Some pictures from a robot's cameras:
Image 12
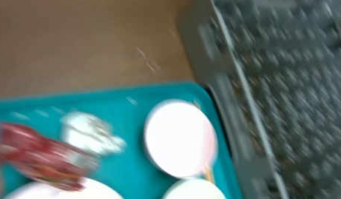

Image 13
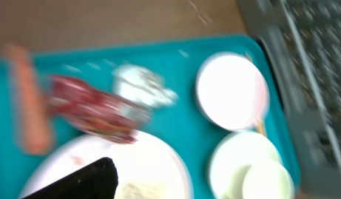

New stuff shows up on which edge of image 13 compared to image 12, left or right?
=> Left
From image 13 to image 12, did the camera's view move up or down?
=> Up
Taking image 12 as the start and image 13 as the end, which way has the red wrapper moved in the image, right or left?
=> Right
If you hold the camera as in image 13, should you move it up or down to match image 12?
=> Up
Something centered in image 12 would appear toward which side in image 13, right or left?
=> Right
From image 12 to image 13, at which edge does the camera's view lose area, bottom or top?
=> Top
